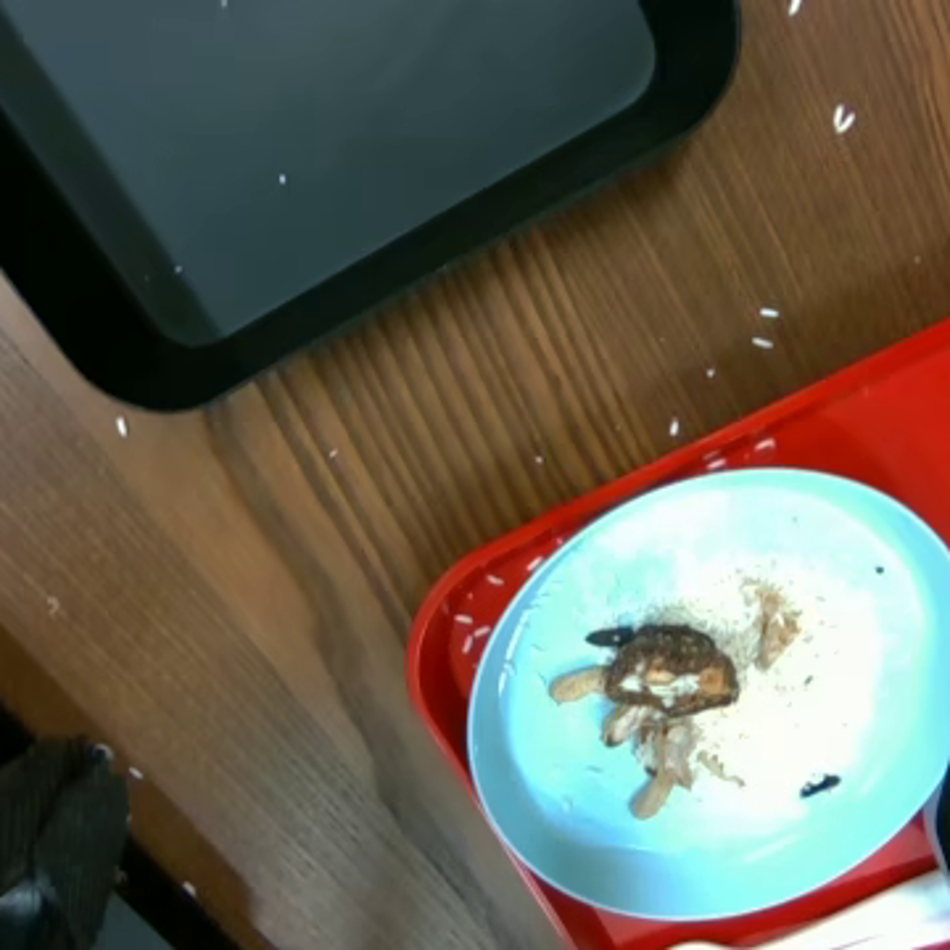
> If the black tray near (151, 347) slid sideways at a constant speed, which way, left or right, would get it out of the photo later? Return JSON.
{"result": "right"}
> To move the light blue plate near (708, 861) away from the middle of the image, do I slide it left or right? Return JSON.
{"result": "right"}
